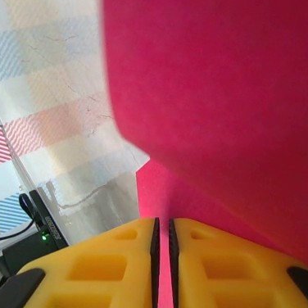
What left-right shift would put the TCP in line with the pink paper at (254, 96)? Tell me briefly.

I'd say 1.5 cm to the right.

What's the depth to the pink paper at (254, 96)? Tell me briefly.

Close to 5.8 cm.

